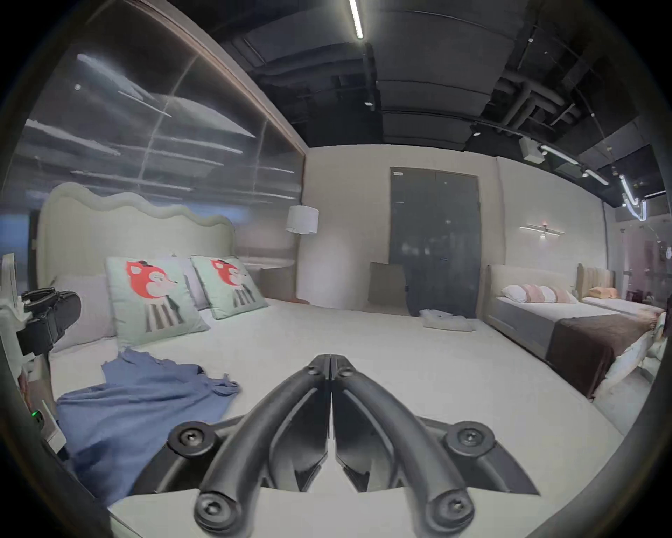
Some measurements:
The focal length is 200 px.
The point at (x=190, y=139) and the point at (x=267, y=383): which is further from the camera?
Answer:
the point at (x=190, y=139)
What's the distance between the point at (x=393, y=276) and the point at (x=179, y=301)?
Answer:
70.5 inches
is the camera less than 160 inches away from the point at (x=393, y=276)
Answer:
yes
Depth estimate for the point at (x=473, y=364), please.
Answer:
21.8 inches
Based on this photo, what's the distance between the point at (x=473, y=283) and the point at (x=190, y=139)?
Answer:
144.5 inches
